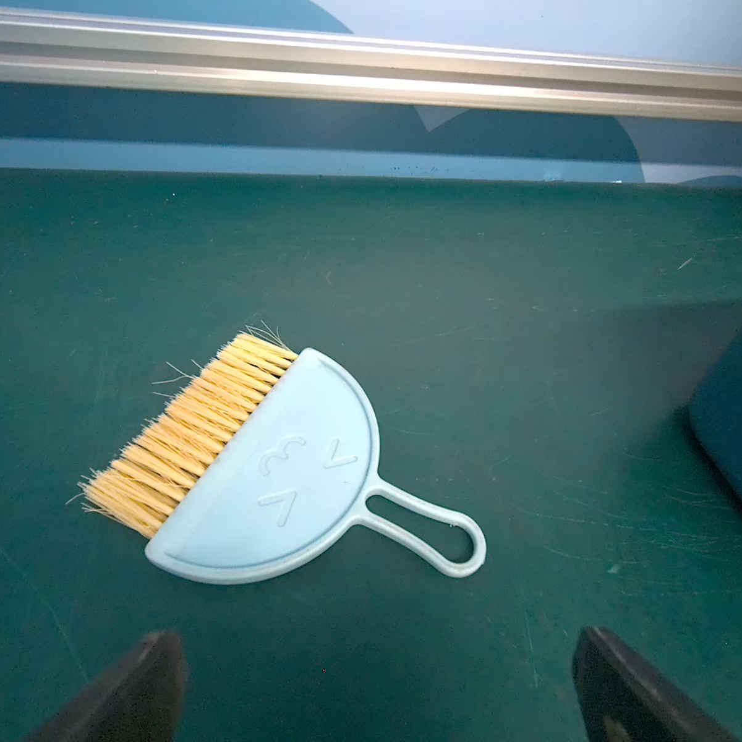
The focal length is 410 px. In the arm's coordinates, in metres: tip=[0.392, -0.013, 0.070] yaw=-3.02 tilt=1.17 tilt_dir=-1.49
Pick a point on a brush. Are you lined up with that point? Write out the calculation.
Brush: at (243, 480)
Where the gripper would land if it went straight down: (364, 675)
Gap right in the picture ≈ -0.053 m
Gap up in the picture ≈ 0.063 m
Picture right, in the arm's axes = (cos(yaw), sin(yaw)) = (cos(-3.02), sin(-3.02)) = (-0.993, -0.121)
Picture up, in the arm's axes = (-sin(yaw), cos(yaw)) = (0.121, -0.993)
Move = gap right × picture right + gap up × picture up = -0.053 × (-0.993, -0.121) + 0.063 × (0.121, -0.993) = (0.060, -0.056) m
Target = tip + move = (0.392, -0.013) + (0.060, -0.056) = (0.452, -0.069) m
Distance to move = √(0.060² + (-0.056)²) = 0.082 m
Lined up (within 0.02 m)? 0.082 ≥ 0.02, so no
